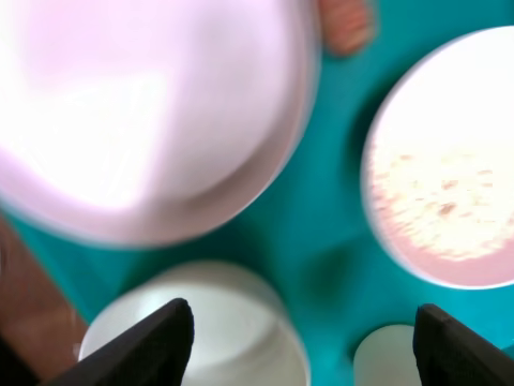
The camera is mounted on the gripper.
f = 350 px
Estimate how much forward motion is left before the fingertips come level with the teal tray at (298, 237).
A: 7.2 in
B: 4.2 in
C: 2.5 in
D: 12.4 in
B: 4.2 in
